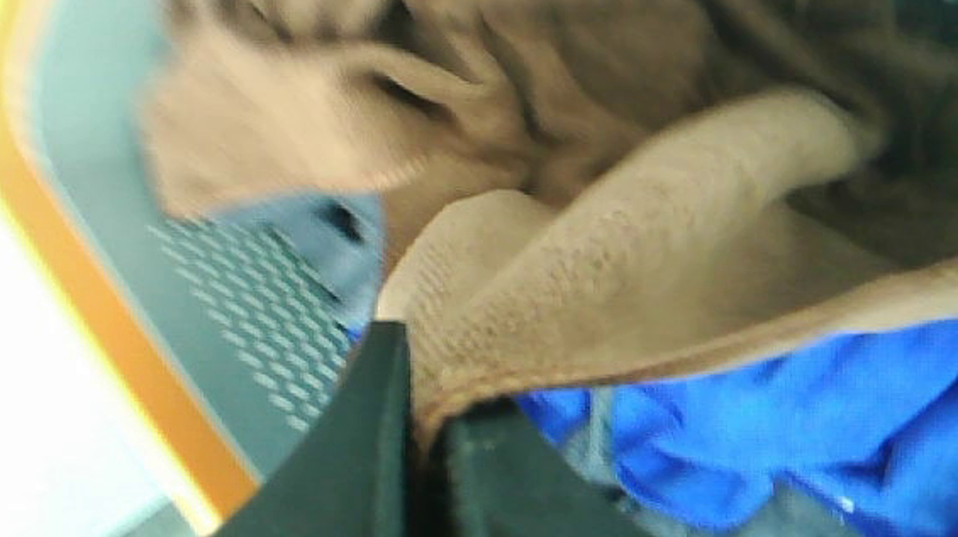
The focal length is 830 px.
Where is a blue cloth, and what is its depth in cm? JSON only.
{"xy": [846, 419], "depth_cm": 28.4}
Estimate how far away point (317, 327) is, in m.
0.366
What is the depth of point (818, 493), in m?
0.305
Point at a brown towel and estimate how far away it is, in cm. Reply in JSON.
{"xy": [587, 24], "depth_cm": 31.4}
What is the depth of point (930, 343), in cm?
27.3
